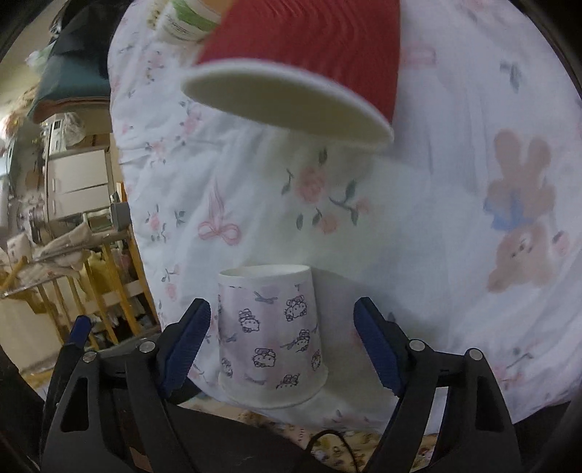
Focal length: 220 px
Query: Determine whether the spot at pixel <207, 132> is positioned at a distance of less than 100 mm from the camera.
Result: no
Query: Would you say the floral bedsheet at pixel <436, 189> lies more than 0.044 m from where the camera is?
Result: yes
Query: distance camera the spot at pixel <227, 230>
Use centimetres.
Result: 16.6 cm
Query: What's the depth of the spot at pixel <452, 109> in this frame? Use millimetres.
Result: 69 mm
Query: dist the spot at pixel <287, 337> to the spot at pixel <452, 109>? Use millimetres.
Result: 137 mm
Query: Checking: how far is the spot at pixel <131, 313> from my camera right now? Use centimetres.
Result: 127.3 cm
